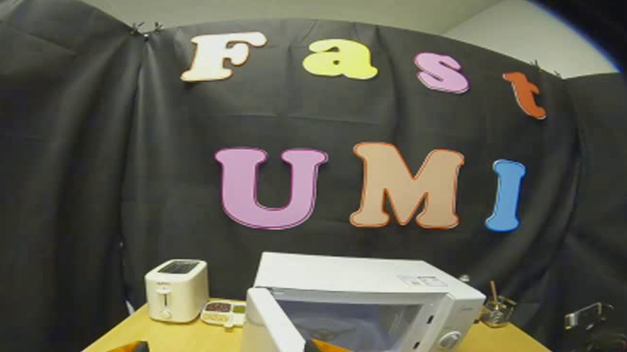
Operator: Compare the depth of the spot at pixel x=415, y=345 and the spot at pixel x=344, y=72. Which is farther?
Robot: the spot at pixel x=344, y=72
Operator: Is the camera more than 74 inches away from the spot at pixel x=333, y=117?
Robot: no
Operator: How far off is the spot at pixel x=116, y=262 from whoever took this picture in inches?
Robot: 29.8 inches
